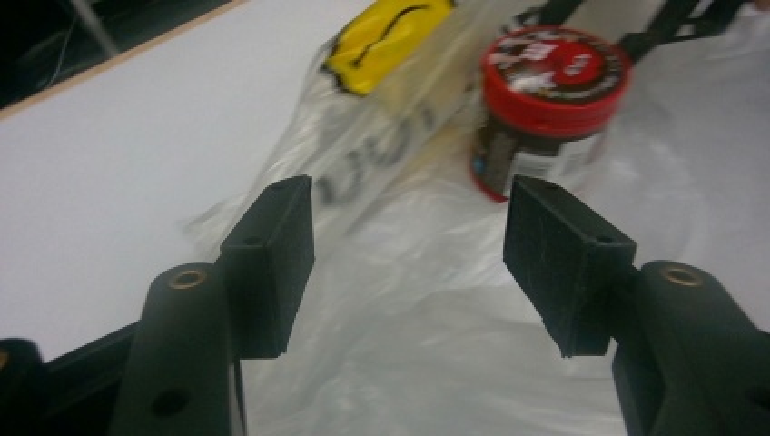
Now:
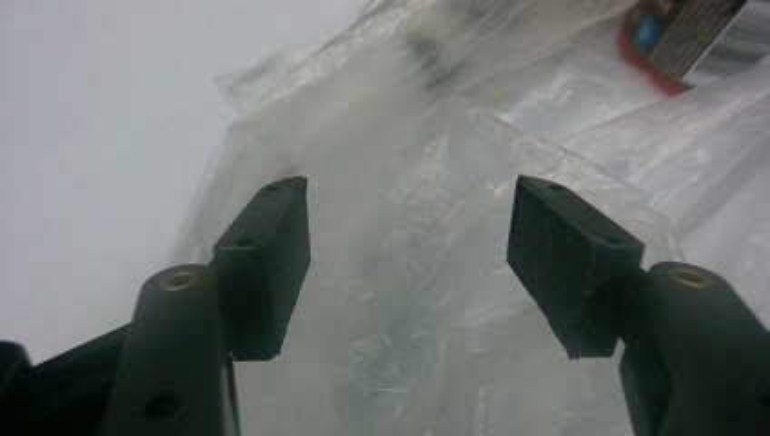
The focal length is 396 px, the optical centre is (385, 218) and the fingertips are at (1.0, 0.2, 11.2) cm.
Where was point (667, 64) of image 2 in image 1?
[493, 186]
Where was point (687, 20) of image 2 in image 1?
[494, 160]
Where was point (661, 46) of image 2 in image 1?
[488, 174]
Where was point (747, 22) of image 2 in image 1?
[524, 164]
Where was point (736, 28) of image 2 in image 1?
[521, 167]
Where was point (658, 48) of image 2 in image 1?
[486, 175]
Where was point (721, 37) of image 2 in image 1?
[514, 172]
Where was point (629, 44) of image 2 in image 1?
[473, 171]
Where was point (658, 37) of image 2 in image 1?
[484, 168]
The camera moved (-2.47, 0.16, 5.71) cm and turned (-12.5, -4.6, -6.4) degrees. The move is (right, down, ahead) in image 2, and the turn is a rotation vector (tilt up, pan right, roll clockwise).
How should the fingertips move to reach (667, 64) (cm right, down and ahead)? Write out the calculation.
In image 1: (493, 186)
Lens distortion: small
With the camera's turn undone = (493, 186) rotated by (12.5, 4.6, 6.4) degrees = (541, 109)
Disparity in x = 541 - 667 = -126 px
Pixels from centre = 541 - 385 = 156 px
Depth = (focal length * move right - pixels from centre * move ahead) / disparity = (396 * (-2.47) - 156 * 5.71) / (-126) = (-978.12 - 890.76) / (-126) = -1868.88 / (-126) = 14.8 cm
Right of the camera: about 10.7 cm
Down from the camera: about -5.8 cm
From the fingertips = (right, down, depth) - fingertips = (10.7, -5.8, 14.8) - (1.0, 0.2, 11.2) = (9.7, -6.0, 3.6) cm
Between the fingers? no
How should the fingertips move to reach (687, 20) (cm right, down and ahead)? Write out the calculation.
In image 1: (494, 160)
Lens distortion: small
With the camera's turn undone = (494, 160) rotated by (12.5, 4.6, 6.4) degrees = (548, 80)
Disparity in x = 548 - 687 = -139 px
Pixels from centre = 548 - 385 = 163 px
Depth = (focal length * move right - pixels from centre * move ahead) / disparity = (396 * (-2.47) - 163 * 5.71) / (-139) = (-978.12 - 930.73) / (-139) = -1908.85 / (-139) = 13.7 cm
Right of the camera: about 10.6 cm
Down from the camera: about -6.9 cm
From the fingertips = (right, down, depth) - fingertips = (10.6, -6.9, 13.7) - (1.0, 0.2, 11.2) = (9.6, -7.1, 2.5) cm
Between the fingers? no
